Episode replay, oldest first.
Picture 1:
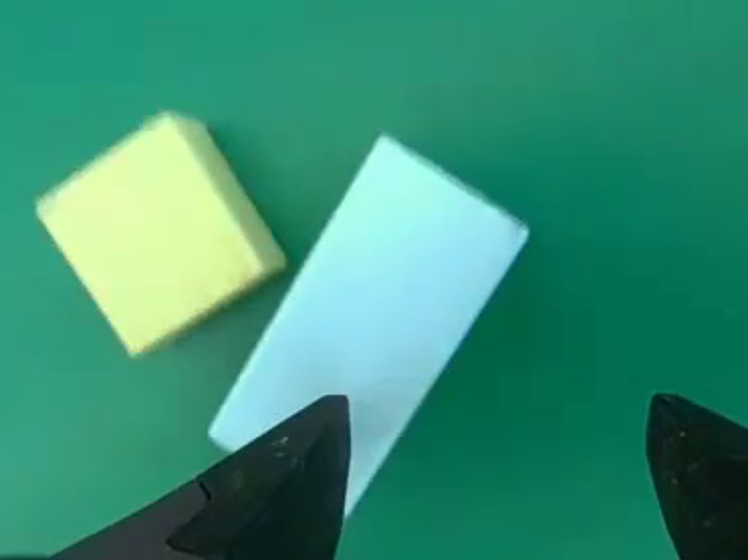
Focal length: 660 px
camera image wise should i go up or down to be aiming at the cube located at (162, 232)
Up.
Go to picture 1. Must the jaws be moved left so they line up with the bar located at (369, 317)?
Yes.
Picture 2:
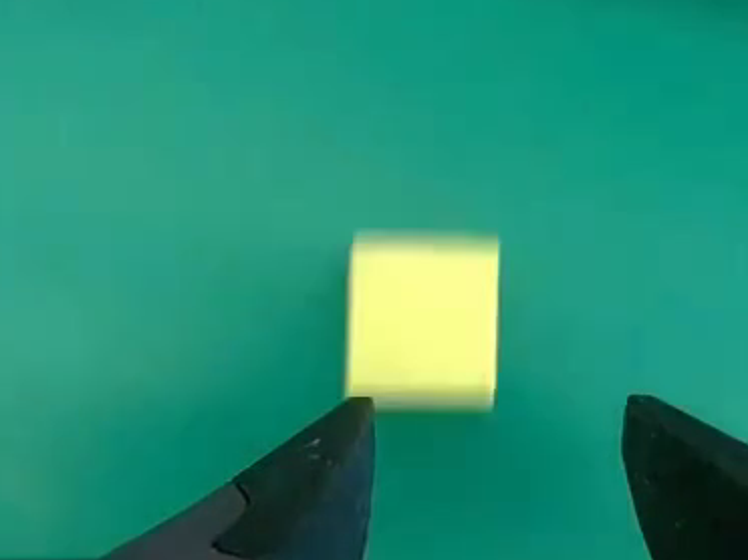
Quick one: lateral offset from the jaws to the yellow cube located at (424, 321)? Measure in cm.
Left by 1.3 cm.
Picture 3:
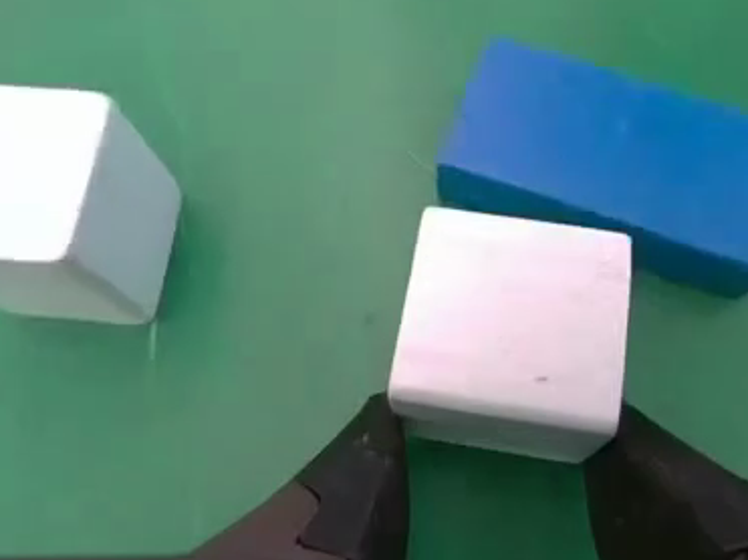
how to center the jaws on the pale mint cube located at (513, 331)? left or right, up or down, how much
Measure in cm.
Right by 0.0 cm, up by 2.3 cm.
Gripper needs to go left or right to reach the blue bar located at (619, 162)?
Right.
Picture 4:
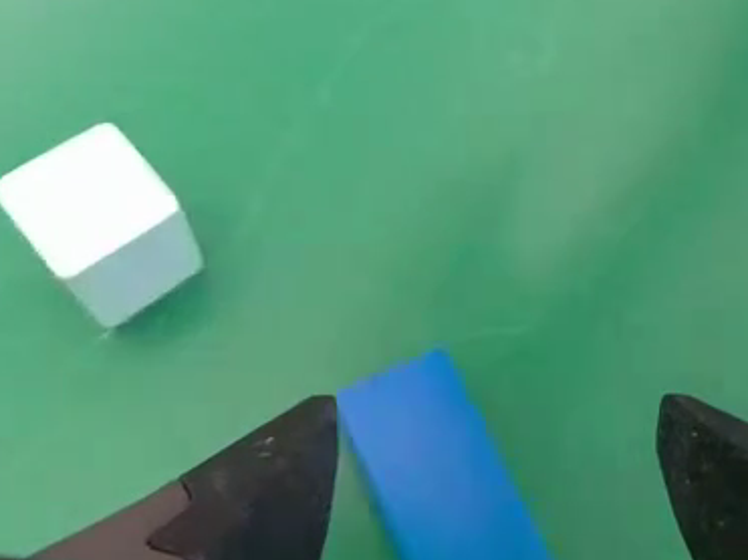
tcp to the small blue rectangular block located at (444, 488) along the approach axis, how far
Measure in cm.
2.9 cm.
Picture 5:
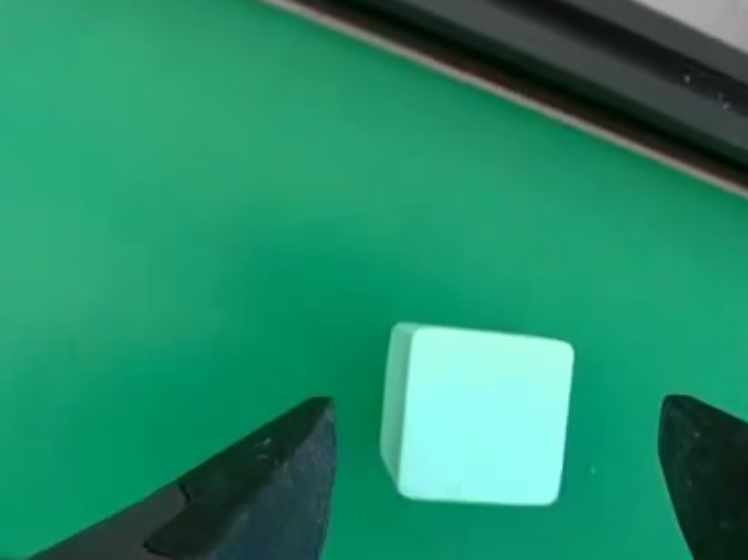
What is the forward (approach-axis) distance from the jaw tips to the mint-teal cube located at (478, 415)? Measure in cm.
0.6 cm.
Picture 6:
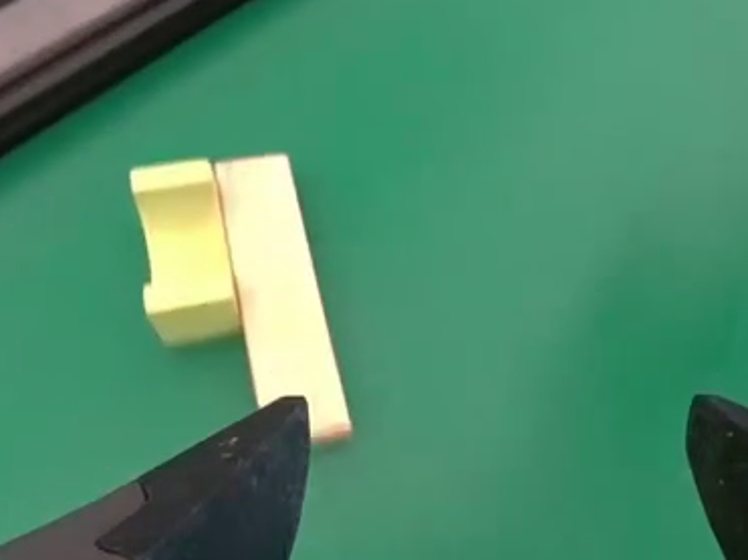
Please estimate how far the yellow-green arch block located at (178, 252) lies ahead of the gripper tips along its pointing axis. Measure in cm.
14.0 cm.
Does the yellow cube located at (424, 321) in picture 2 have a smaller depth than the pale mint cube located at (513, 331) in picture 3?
No.
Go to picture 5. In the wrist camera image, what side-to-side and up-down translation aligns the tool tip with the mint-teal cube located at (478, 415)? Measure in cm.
Left by 0.3 cm, up by 0.1 cm.
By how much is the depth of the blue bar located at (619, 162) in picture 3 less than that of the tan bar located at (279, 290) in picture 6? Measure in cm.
13.1 cm.
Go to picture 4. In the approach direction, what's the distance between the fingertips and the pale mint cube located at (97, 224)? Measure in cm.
3.8 cm.
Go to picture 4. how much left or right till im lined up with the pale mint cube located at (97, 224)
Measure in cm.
Left by 8.2 cm.
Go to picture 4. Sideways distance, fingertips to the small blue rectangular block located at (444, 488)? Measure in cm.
Left by 0.9 cm.
